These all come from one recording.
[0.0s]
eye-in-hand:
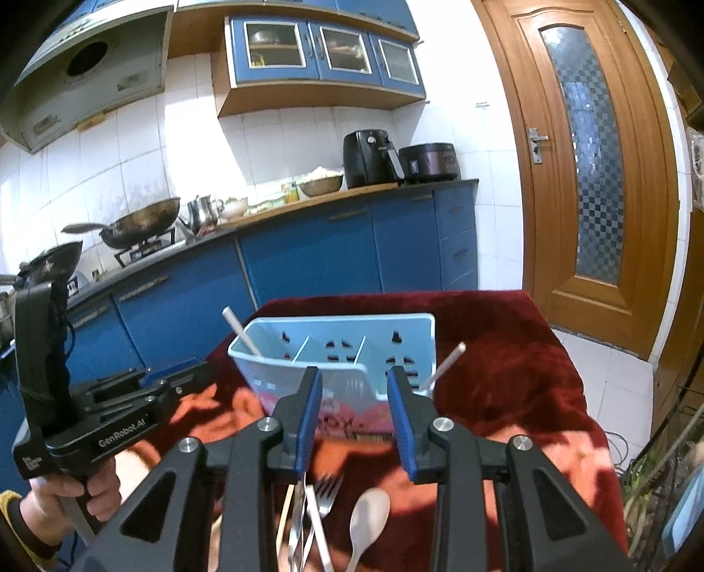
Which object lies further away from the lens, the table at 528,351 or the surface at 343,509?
the table at 528,351

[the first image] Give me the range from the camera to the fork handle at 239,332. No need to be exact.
10 in

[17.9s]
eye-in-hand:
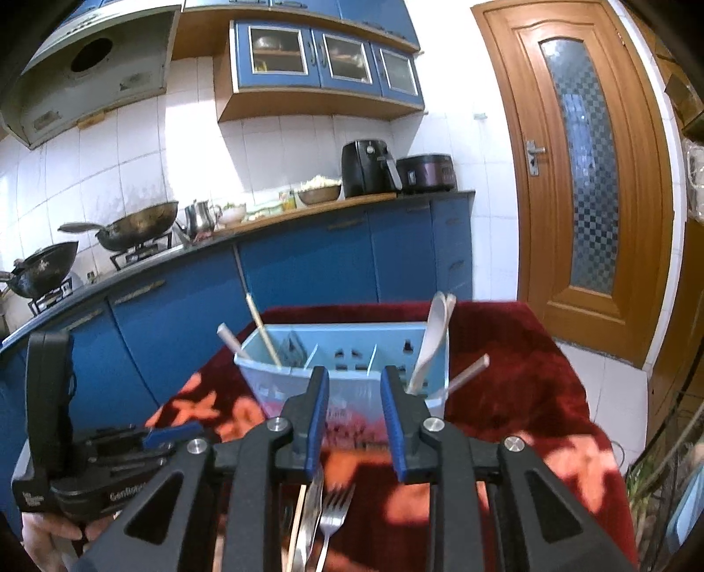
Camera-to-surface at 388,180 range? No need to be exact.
45 in

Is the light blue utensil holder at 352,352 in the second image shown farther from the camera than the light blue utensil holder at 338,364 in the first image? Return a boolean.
true

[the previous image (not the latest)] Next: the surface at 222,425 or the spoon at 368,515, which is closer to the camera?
the spoon at 368,515

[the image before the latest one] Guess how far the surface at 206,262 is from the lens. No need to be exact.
25 in

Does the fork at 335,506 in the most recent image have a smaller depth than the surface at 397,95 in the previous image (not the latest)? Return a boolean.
true

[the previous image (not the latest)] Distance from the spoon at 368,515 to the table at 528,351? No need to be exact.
10 in

